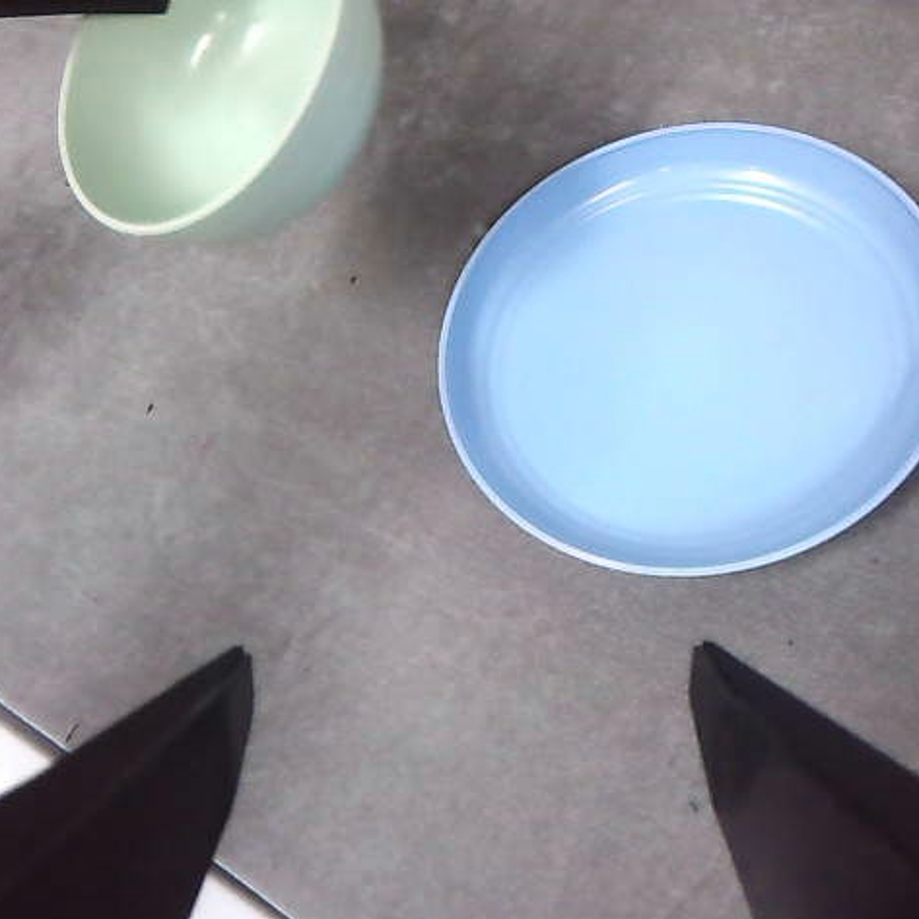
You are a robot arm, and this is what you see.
### Compared with the jaws, is the plate near (702, 350) on the left or the right?
right

### Move the jaws to point at the bowl near (212, 117): how far each way?
10.6 cm left, 7.4 cm up

